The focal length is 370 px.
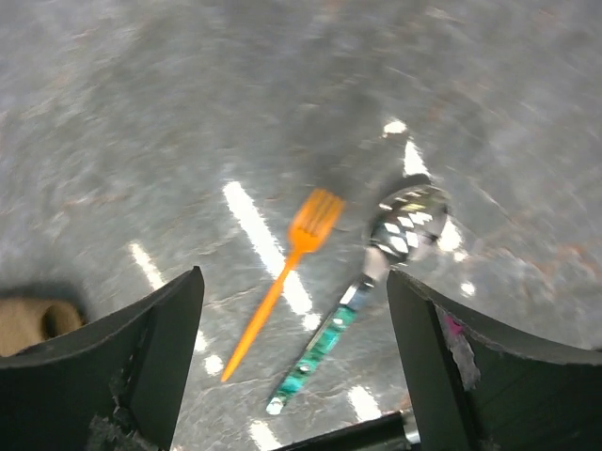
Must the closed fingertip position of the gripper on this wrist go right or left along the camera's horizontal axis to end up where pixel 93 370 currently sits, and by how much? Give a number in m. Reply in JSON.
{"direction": "left", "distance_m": 0.037}

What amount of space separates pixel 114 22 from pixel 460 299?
282 mm

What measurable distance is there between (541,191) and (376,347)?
0.483 ft

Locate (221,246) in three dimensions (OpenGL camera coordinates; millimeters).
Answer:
(-54, -14, -258)

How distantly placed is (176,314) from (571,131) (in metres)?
0.227

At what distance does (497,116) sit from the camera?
0.208m

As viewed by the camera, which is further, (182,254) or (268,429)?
(268,429)

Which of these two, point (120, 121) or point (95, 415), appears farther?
point (120, 121)

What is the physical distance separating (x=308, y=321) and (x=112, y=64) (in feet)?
0.707

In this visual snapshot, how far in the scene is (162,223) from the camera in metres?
0.259

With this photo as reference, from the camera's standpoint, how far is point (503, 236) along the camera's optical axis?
0.748 feet

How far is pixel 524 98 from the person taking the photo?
0.668ft

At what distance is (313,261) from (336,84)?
0.114 m

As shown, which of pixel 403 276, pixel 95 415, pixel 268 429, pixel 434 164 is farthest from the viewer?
pixel 268 429

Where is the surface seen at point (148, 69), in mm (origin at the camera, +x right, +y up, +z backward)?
(-95, 98, -229)

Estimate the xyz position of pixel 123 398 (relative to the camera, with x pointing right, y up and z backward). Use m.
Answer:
(-0.039, -0.038, -0.081)

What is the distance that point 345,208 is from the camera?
23.7 cm

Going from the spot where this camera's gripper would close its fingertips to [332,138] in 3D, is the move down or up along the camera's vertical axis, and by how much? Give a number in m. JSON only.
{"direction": "up", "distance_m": 0.075}

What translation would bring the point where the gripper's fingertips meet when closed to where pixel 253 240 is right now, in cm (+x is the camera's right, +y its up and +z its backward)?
(-2.9, 1.1, -10.4)

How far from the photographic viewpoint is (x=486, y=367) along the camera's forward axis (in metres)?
0.071

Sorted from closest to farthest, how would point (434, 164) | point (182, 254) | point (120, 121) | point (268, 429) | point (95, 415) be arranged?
point (95, 415), point (434, 164), point (120, 121), point (182, 254), point (268, 429)

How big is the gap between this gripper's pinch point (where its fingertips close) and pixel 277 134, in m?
0.113

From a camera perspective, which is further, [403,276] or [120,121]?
[120,121]

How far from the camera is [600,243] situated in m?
0.221

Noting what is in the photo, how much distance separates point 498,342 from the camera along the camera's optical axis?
2.97 inches

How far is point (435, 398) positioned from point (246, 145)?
0.182m

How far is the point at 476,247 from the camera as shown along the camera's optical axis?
23.2 cm
